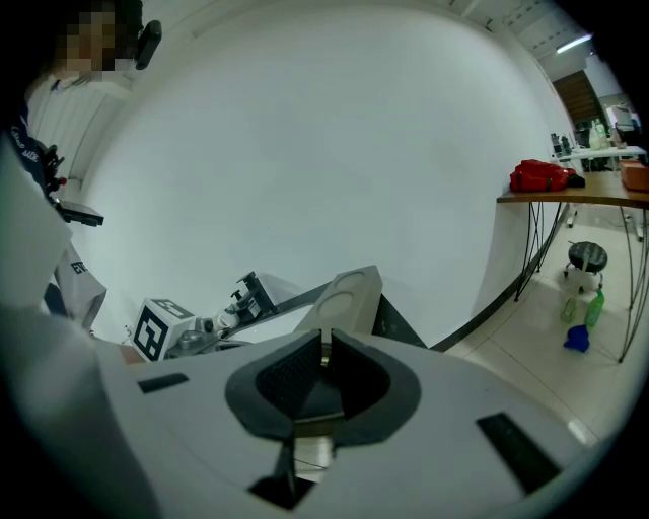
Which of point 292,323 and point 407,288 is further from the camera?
point 407,288

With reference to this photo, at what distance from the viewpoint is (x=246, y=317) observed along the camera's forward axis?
57.1 centimetres

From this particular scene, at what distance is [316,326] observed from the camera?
0.214 metres

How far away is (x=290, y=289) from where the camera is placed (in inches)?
23.75

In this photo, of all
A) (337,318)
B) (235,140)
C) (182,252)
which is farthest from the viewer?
(182,252)

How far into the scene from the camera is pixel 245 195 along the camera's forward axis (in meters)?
0.514

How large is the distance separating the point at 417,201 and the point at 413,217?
7.0 centimetres

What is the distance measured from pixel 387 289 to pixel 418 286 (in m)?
0.149

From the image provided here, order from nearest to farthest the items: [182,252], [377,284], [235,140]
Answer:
1. [377,284]
2. [235,140]
3. [182,252]

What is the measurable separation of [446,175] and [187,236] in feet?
3.827

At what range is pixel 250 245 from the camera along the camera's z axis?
55.7 cm

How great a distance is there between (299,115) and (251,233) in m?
0.498

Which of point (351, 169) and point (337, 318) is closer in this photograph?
point (337, 318)

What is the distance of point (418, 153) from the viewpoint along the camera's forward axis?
1.656ft

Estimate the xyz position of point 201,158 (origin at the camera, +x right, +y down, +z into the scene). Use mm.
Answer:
(-509, -405, 465)

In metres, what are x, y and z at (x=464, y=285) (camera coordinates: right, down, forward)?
(0.724, 0.148, 0.623)

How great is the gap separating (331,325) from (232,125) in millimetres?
769

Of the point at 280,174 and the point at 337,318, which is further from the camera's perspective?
the point at 280,174

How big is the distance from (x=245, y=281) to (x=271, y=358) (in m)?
0.540

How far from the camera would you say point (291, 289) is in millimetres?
604

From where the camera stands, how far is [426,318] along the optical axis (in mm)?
651

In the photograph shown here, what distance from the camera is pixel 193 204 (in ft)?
1.656

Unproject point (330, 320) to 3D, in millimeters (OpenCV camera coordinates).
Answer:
(8, 94, 215)
